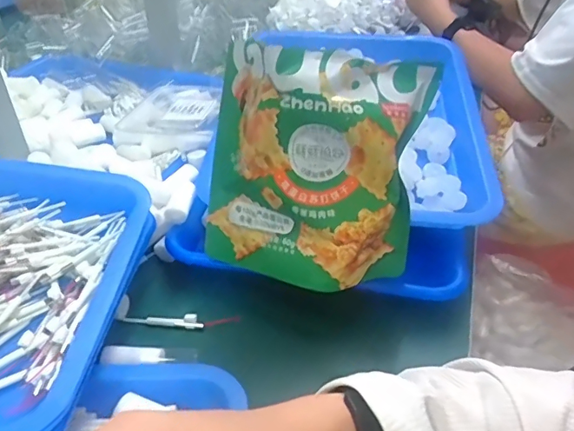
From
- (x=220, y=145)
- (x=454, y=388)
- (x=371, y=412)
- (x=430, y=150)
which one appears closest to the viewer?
(x=371, y=412)

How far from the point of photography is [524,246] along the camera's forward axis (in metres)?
0.979

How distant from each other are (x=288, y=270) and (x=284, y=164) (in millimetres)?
77

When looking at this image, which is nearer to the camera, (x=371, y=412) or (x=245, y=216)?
(x=371, y=412)

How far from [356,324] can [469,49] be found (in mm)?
532

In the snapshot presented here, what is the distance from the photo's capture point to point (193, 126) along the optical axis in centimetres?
52.8

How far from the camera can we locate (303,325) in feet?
1.243

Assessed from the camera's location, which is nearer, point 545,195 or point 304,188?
point 304,188

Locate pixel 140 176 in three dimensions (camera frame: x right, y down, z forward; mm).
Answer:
(-137, -36, 460)

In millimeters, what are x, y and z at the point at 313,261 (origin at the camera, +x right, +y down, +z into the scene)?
(19, 33, 348)

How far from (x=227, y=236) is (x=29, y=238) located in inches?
5.62

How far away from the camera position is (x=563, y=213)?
0.883 meters

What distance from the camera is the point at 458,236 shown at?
42.0cm

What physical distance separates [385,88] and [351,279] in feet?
0.444

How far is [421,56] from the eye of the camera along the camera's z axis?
57.4 cm

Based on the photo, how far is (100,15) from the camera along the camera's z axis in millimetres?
730

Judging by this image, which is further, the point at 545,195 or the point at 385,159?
the point at 545,195

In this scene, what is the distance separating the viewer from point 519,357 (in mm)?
905

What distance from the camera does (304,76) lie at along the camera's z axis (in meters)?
0.311

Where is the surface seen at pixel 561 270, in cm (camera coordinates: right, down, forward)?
(57.8, 11.6, 103.5)

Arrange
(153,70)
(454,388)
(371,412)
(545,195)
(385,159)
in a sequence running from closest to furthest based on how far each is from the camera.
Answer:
(371,412)
(454,388)
(385,159)
(153,70)
(545,195)

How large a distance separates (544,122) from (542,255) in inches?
11.96

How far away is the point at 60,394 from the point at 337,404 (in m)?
0.158
